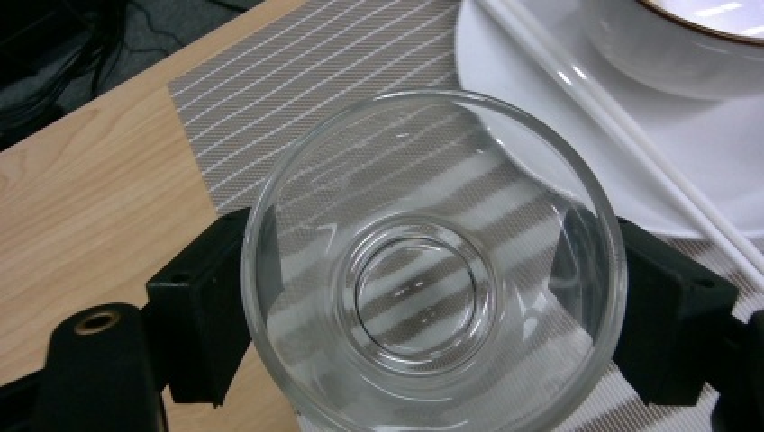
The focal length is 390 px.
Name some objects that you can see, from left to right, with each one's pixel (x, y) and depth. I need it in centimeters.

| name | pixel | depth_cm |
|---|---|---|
| gray striped placemat | [238, 110] | 23.5 |
| white chopstick | [512, 15] | 19.3 |
| white bowl | [705, 49] | 13.3 |
| white plate | [718, 146] | 17.1 |

